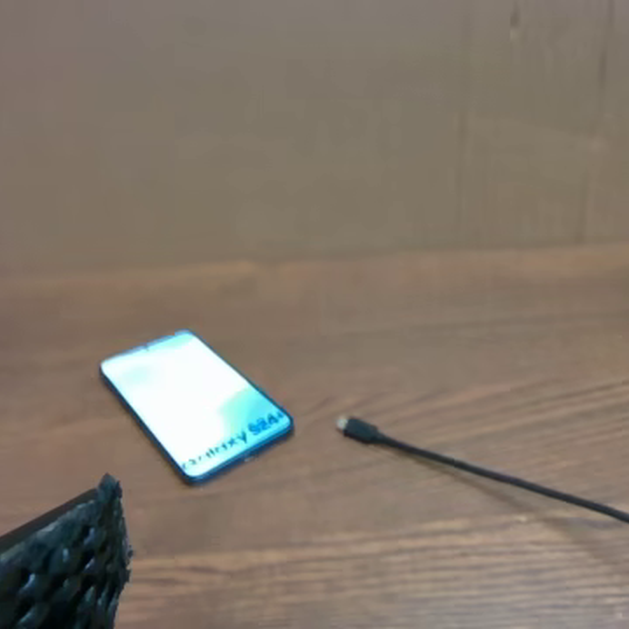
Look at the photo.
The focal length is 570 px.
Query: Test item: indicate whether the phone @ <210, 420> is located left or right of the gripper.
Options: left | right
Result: left
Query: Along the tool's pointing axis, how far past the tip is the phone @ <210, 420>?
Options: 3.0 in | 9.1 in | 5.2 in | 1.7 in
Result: 9.1 in
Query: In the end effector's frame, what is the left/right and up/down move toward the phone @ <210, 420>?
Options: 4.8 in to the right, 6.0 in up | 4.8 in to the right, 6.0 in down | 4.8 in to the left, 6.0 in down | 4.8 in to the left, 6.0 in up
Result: 4.8 in to the left, 6.0 in down
